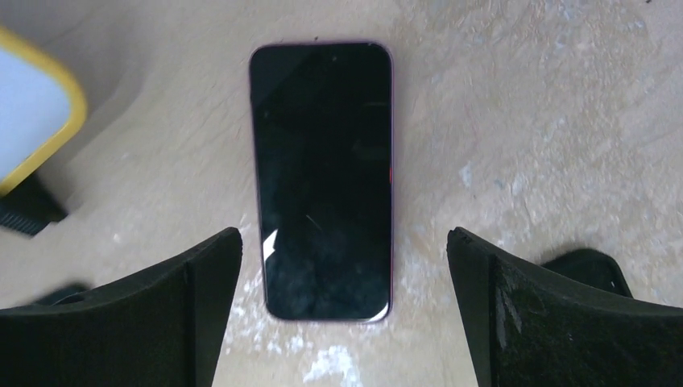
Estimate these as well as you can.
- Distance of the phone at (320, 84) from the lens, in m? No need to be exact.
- Its depth is about 0.17 m.
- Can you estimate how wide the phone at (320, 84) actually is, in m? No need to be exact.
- 0.07 m, roughly.
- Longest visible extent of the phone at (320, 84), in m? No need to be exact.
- 0.14 m, roughly.
